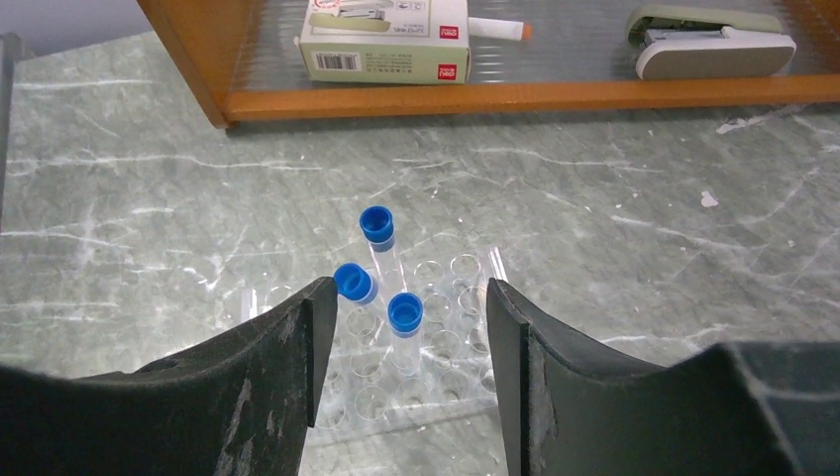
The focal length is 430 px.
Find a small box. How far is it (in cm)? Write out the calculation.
Location: (371, 40)
Opposite edges: (296, 42), (468, 42)
Size in the image = 468 − 296 = 172 px
Real size ≈ 11.2 cm
Depth = focal length × real size / size in the image = 430 × 11.2 / 172 = 28.0 cm
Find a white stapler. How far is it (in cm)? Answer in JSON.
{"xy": [701, 42], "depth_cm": 28.9}
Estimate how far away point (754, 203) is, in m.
0.28
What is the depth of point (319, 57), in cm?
28.7
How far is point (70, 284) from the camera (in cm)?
25.2
